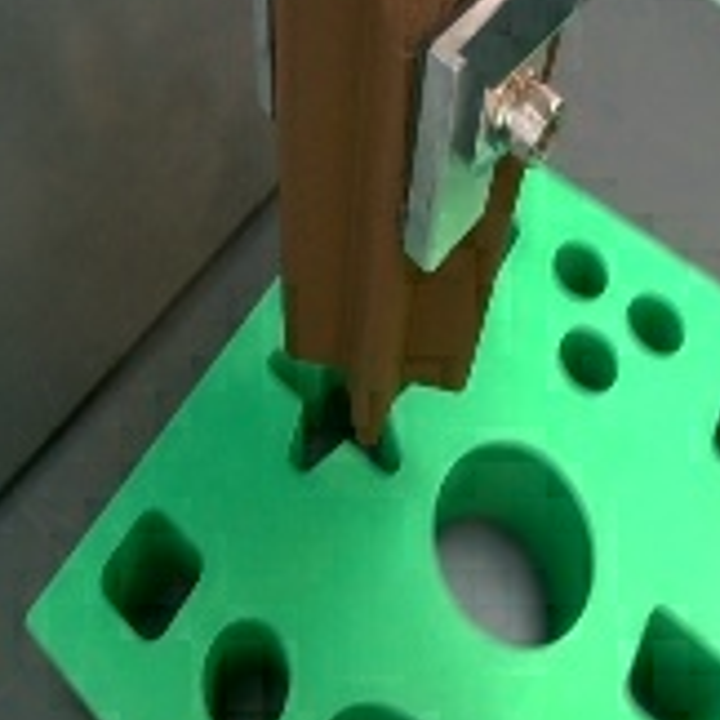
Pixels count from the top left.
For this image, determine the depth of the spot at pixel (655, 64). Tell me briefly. 41.1 cm, roughly.
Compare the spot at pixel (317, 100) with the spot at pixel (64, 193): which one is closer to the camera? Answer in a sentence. The spot at pixel (317, 100) is nearer.
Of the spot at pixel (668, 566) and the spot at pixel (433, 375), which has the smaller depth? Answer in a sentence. The spot at pixel (433, 375) is closest.
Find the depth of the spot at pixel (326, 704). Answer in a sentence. It's about 21.1 cm away.
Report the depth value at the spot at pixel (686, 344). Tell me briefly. 27.0 cm, roughly.
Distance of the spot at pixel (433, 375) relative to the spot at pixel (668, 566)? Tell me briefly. approx 10.1 cm
